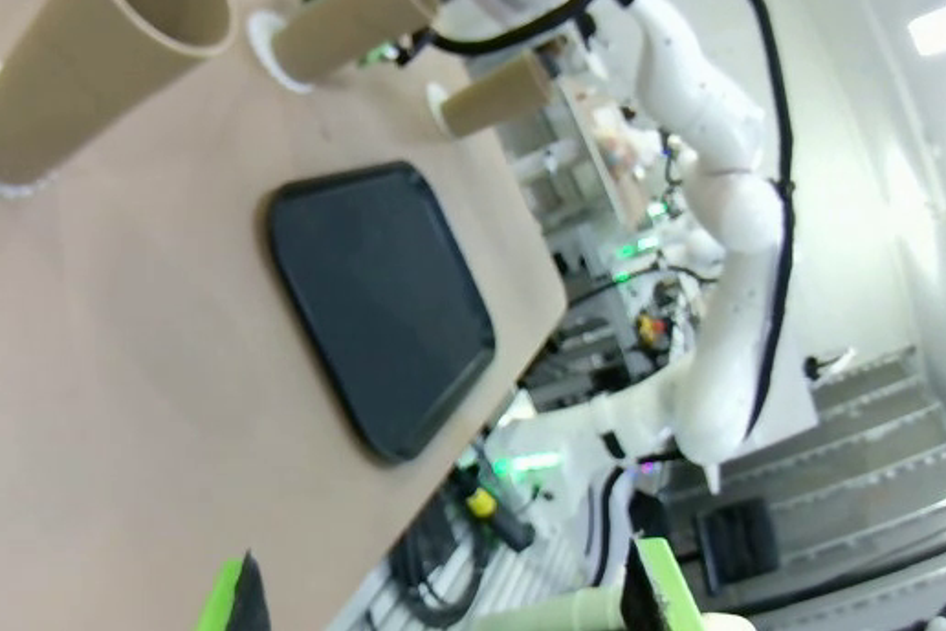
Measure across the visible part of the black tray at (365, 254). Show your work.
Real span ≈ 26.4 cm
Opposite edges: (330, 177), (443, 420)
Span in the image = √((443 − 330)² + (420 − 177)²) = 268 px
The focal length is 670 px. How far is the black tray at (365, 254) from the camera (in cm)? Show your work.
Distance = focal length × real span / span in the image = 670 × 26.4 / 268 = 66.0 cm
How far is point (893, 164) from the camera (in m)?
3.64
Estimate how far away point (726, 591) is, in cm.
344.7
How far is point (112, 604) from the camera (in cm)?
32.2
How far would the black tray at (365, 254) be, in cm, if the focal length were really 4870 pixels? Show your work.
Distance = focal length × real span / span in the image = 4870 × 26.4 / 268 = 479.7 cm
